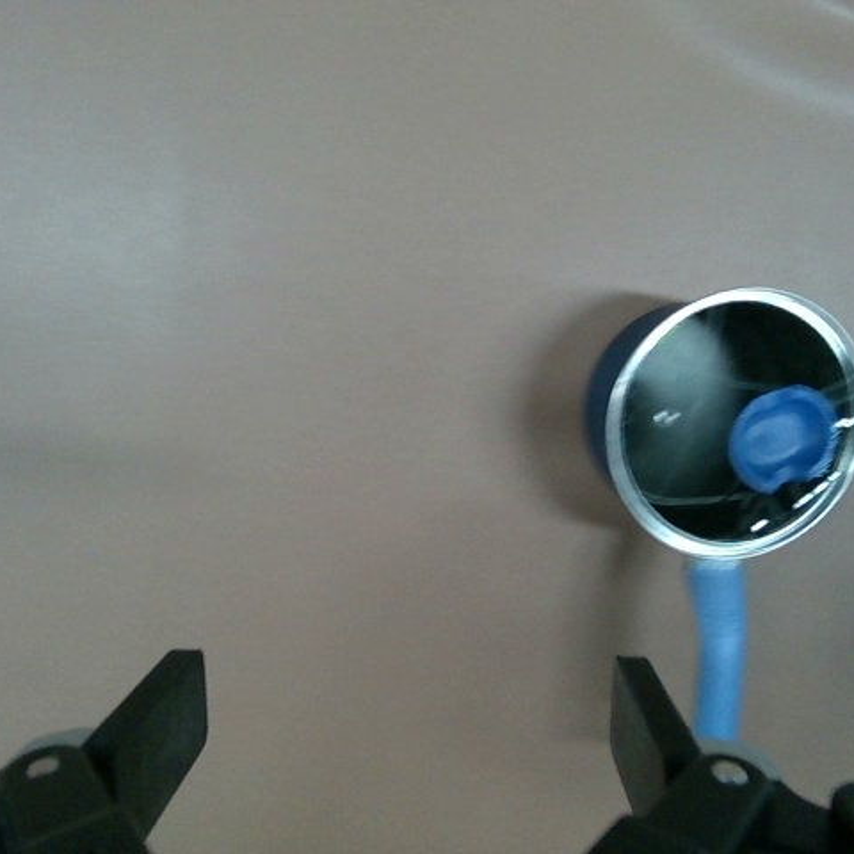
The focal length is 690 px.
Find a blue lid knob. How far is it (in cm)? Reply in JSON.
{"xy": [781, 440], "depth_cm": 38.6}
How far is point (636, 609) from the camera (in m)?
0.541
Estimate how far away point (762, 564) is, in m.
0.543
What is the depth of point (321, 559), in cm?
51.0
